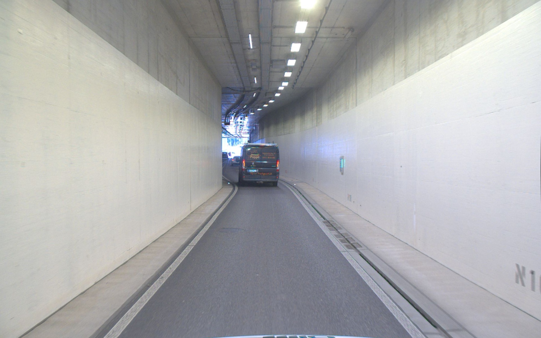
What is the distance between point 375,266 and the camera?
7.16 m

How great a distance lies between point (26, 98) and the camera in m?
4.02

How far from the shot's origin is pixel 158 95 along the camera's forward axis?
29.9 feet

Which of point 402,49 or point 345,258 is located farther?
point 402,49

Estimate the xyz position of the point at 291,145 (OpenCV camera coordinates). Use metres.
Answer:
(1.18, -1.40, 32.72)

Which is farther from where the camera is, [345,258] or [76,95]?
[345,258]

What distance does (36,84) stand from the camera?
4.21 metres

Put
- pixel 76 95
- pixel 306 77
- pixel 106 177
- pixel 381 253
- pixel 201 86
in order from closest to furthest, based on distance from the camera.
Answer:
pixel 76 95
pixel 106 177
pixel 381 253
pixel 201 86
pixel 306 77

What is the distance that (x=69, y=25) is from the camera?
4983 millimetres

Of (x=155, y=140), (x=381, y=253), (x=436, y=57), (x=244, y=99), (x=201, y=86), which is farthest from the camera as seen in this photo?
(x=244, y=99)

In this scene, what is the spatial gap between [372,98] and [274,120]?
89.1 feet

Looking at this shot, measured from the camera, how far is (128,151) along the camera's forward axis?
279 inches

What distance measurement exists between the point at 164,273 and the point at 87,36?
3.20 meters

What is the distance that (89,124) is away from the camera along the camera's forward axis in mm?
5488

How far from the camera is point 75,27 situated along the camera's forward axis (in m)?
5.09

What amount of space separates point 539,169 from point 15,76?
4967 millimetres

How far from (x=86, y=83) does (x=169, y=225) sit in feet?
17.2

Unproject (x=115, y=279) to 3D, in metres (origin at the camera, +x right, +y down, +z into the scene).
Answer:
(-2.06, 1.40, 5.90)

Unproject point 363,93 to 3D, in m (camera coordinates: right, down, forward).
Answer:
(2.44, -1.92, 12.54)

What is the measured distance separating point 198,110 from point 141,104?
22.5ft

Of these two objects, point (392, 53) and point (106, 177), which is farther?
point (392, 53)

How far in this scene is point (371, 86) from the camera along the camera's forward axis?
11612mm

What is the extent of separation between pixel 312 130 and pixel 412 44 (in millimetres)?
16481
